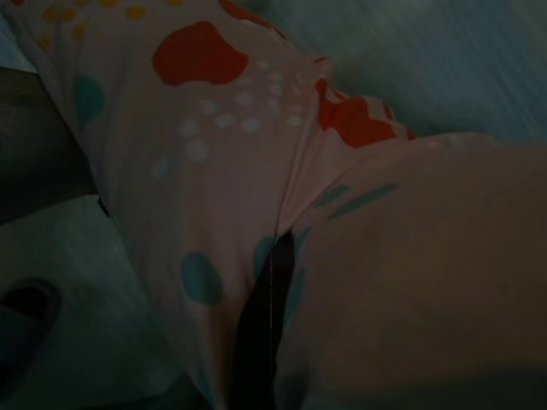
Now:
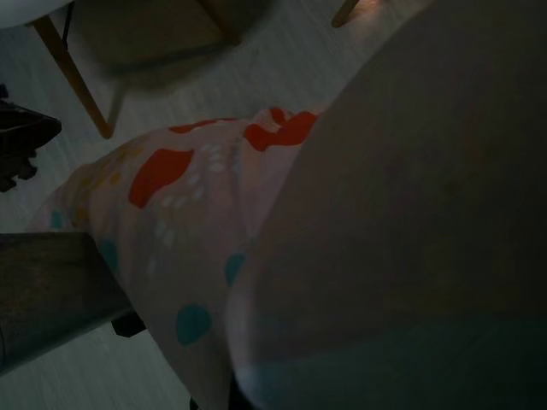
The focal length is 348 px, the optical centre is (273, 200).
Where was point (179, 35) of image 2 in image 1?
out of view
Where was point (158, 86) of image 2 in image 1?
out of view
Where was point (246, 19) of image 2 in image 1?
out of view
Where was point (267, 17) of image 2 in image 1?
out of view
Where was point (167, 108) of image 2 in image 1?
out of view
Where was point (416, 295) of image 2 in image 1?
on the gripper
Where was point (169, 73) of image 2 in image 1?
out of view
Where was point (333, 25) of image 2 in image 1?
out of view
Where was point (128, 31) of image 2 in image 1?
out of view
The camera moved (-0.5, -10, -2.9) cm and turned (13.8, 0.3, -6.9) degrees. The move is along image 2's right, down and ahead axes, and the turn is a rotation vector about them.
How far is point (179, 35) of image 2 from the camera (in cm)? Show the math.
Match in image 1: out of view, so can't triangulate
Depth ≈ 78.3 cm
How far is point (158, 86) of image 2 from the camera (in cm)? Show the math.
Match in image 1: out of view, so can't triangulate
Depth ≈ 75.5 cm
